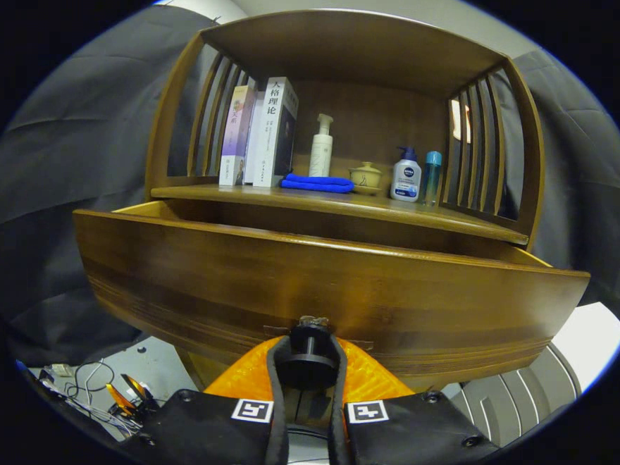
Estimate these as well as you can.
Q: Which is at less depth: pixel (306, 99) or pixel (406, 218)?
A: Pixel (406, 218)
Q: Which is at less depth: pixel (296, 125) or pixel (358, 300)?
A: Pixel (358, 300)
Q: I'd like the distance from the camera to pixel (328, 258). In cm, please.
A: About 13.9 centimetres
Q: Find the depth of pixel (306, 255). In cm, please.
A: About 14.0 centimetres
